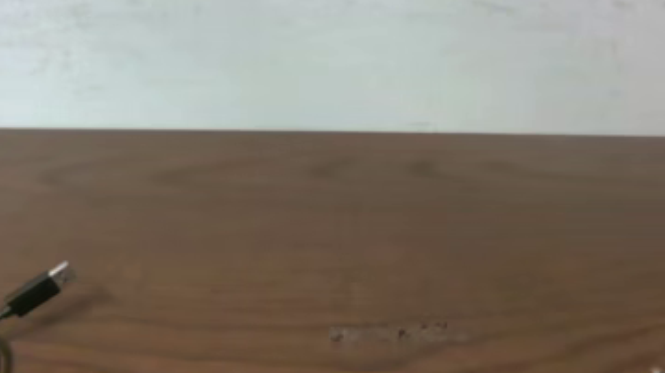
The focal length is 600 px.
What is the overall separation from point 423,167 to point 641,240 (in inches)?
7.40

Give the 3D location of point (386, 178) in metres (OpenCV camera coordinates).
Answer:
(0.047, -0.007, 0.527)

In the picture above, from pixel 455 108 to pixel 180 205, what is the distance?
0.287m

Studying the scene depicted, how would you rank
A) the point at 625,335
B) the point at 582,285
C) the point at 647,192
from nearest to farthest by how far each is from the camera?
the point at 625,335
the point at 582,285
the point at 647,192

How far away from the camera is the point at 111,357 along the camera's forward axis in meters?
0.332

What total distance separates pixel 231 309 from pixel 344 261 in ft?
0.289

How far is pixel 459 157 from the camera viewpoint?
0.563m

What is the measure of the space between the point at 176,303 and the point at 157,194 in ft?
0.485

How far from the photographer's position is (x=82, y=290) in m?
0.385

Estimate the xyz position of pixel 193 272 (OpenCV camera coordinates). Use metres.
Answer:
(-0.095, 0.059, 0.404)

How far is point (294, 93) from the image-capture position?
23.47 inches

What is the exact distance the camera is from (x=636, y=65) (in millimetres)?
581

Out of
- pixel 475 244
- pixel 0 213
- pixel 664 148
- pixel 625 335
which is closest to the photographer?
pixel 625 335

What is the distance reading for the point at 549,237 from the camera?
0.445 meters

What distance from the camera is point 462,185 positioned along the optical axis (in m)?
0.515

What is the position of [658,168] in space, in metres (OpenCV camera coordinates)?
(0.295, -0.016, 0.548)

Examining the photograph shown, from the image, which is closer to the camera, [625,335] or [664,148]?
[625,335]

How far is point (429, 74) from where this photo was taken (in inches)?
23.10

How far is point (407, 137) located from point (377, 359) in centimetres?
31.1

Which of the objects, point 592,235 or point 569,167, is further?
point 569,167

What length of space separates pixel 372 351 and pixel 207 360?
9.3 cm

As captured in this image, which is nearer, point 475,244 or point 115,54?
point 475,244

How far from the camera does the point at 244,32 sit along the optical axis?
1.868 ft
